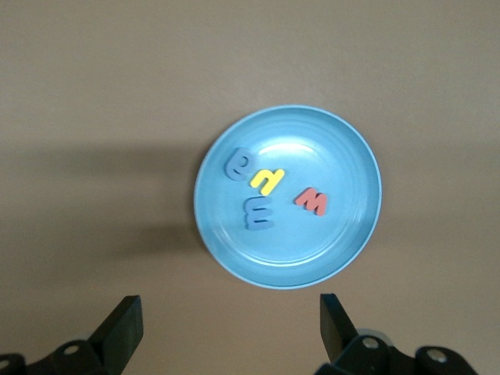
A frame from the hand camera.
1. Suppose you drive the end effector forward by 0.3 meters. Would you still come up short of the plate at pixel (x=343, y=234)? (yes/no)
No.
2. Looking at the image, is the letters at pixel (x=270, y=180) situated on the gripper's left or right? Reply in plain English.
With respect to the fingers, the letters at pixel (x=270, y=180) is located on the right.
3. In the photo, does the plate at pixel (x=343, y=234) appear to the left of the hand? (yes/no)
No.
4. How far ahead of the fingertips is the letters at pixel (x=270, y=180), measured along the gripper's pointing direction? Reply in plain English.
The approach-axis offset between the TCP and the letters at pixel (x=270, y=180) is 16 centimeters.
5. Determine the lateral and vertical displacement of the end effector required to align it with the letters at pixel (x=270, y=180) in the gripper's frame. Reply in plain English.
Aligning the claw with the letters at pixel (x=270, y=180) in gripper coordinates takes 3 centimeters right and 5 centimeters up.
